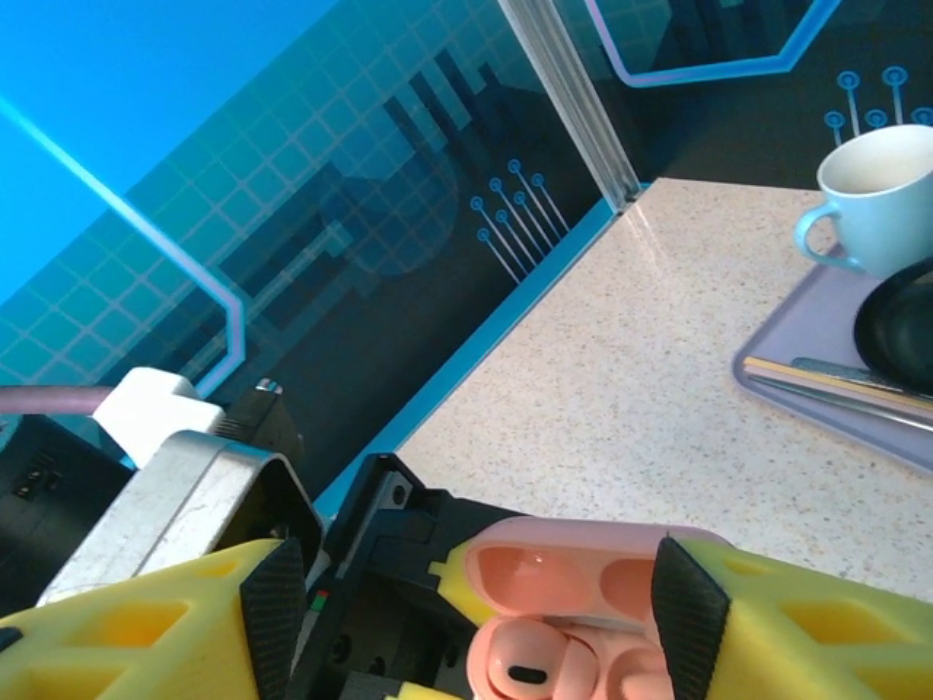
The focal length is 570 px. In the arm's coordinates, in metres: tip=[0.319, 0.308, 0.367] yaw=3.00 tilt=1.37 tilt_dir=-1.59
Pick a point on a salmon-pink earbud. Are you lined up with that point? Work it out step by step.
Salmon-pink earbud: at (535, 662)
Spot straight below the gripper: (595, 666)
Offset right in the image ≈ -0.011 m
Offset up in the image ≈ 0.001 m
Image right, in the arm's axes = (cos(yaw), sin(yaw)) = (cos(3.00), sin(3.00)) = (-0.990, 0.141)
Image up, in the arm's axes = (-sin(yaw), cos(yaw)) = (-0.141, -0.990)
Move = offset right · image right + offset up · image up = -0.011 · (-0.990, 0.141) + 0.001 · (-0.141, -0.990) = (0.011, -0.003) m
Goal = tip + move = (0.319, 0.308) + (0.011, -0.003) = (0.330, 0.305) m
Distance to move = √(0.011² + (-0.003)²) = 0.011 m
Lined up (within 0.02 m)? 0.011 < 0.02, so yes
